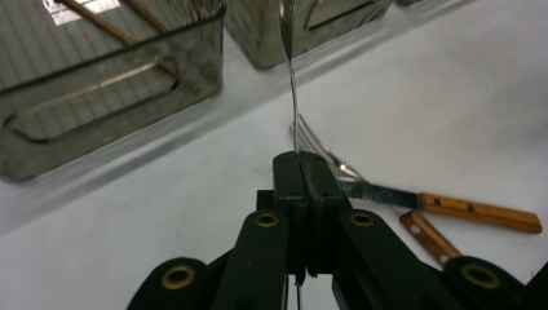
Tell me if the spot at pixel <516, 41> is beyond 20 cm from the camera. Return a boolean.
True

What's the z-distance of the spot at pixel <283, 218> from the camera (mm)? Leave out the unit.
72

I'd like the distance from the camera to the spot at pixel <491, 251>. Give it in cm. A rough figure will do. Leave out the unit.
20

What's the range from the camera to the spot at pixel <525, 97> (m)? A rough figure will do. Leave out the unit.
0.26

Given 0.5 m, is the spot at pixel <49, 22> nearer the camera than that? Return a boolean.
True

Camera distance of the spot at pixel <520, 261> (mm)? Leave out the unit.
202

